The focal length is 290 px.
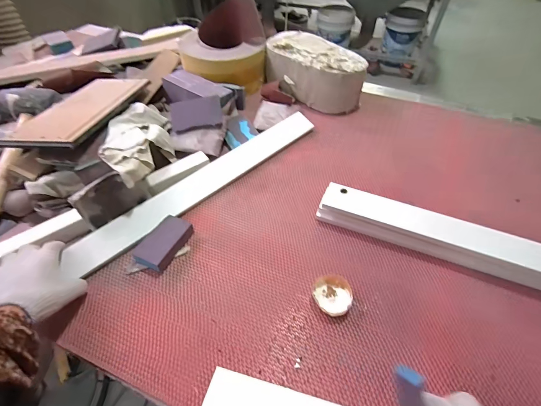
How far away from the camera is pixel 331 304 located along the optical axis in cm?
47.1

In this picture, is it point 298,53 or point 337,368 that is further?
point 298,53

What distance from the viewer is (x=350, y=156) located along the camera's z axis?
69.6 centimetres

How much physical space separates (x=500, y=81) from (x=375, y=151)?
4.247 feet

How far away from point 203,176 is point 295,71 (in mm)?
388

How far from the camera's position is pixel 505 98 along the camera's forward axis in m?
1.508

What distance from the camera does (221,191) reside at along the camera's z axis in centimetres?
61.6

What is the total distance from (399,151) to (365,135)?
9.4 cm

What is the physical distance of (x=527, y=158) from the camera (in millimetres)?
712

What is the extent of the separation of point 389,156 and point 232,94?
422 mm

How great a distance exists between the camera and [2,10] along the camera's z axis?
103.0cm

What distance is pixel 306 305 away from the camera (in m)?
0.476

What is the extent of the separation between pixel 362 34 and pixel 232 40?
188.9 cm

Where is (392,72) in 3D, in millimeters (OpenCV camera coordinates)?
(900, -965, 2177)

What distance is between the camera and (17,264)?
423 mm

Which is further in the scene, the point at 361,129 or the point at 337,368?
the point at 361,129

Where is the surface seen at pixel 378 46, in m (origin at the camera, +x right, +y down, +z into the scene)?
(0.800, -1.165, 2.191)

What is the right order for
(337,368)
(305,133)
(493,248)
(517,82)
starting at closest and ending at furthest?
(337,368) → (493,248) → (305,133) → (517,82)

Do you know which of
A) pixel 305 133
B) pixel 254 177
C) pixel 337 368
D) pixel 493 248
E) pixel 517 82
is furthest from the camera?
pixel 517 82

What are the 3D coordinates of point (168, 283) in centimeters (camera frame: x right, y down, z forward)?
(-17.2, 13.5, 49.7)

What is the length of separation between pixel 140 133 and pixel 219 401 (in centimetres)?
49.1

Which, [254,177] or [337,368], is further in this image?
[254,177]

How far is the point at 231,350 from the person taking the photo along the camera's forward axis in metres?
0.430
